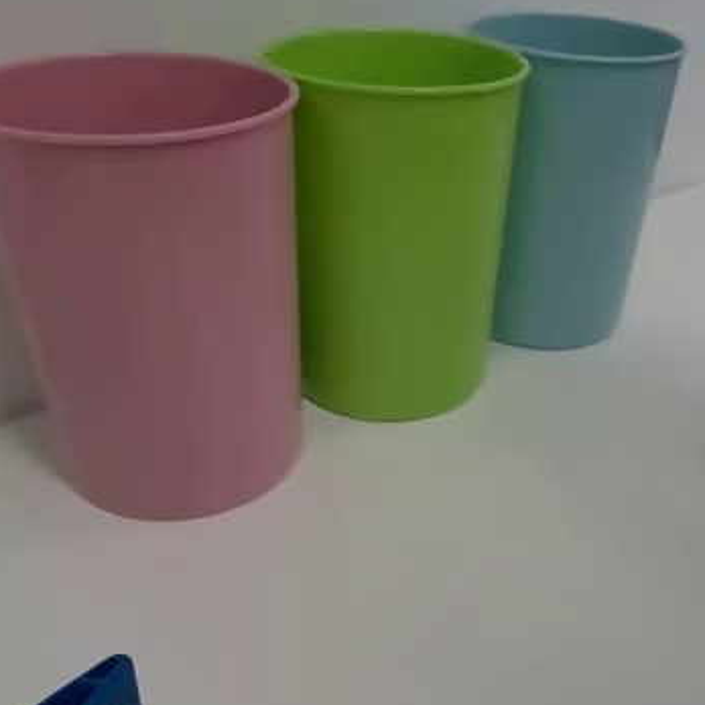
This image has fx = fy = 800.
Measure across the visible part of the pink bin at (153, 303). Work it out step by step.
True size ≈ 26.6 cm
Edge pixels: (128, 53), (134, 519)
Apparent size = √((134 − 128)² + (519 − 53)²) = 466 px
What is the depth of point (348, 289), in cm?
49.8
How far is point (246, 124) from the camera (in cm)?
35.9
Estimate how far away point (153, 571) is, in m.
0.439
